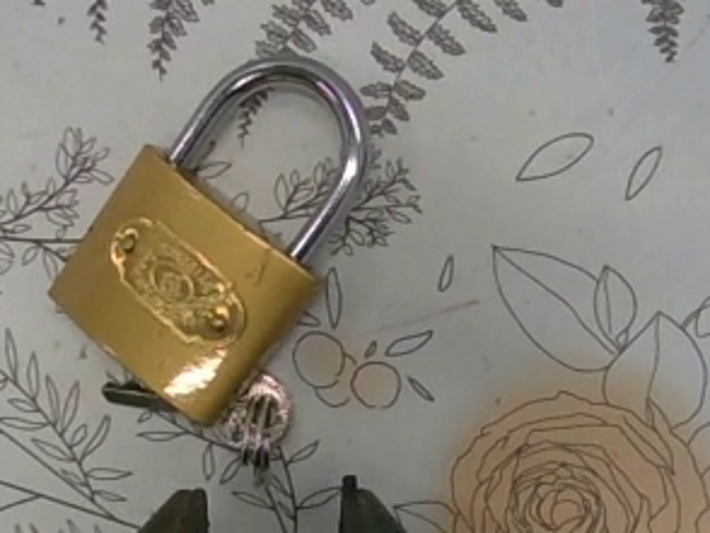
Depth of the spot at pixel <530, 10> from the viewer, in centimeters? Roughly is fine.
15 centimeters.

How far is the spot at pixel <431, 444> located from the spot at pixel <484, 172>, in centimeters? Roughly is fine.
5 centimeters.

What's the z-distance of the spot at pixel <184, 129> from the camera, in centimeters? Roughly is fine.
16 centimeters.

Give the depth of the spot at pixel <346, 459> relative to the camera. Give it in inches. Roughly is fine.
6 inches.

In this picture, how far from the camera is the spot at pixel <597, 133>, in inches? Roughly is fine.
6 inches.

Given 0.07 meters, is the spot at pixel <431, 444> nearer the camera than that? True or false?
False.

